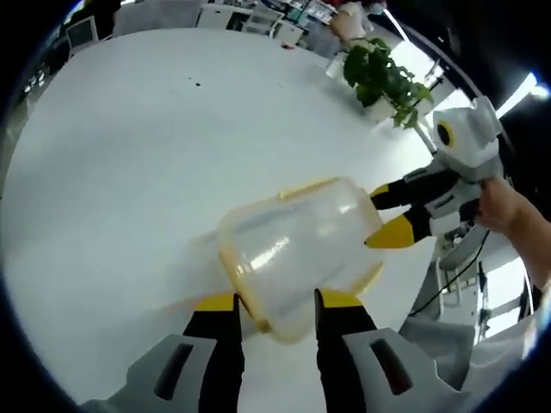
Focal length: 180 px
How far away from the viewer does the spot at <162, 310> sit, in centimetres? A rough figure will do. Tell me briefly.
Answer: The estimated depth of the spot at <162, 310> from the camera is 12 cm.
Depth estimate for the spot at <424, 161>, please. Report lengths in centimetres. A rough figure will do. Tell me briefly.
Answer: The spot at <424, 161> appears at a camera distance of 85 cm.
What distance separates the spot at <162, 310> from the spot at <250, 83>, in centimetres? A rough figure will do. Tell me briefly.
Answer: Straight-line distance, the spot at <162, 310> to the spot at <250, 83>: 43 cm.
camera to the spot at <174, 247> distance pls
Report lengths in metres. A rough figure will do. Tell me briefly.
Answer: The depth of the spot at <174, 247> is 0.16 m.
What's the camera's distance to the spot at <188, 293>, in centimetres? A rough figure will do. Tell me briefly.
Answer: Relative to the camera, the spot at <188, 293> sits at a depth of 14 cm.
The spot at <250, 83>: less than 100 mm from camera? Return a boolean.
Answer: false
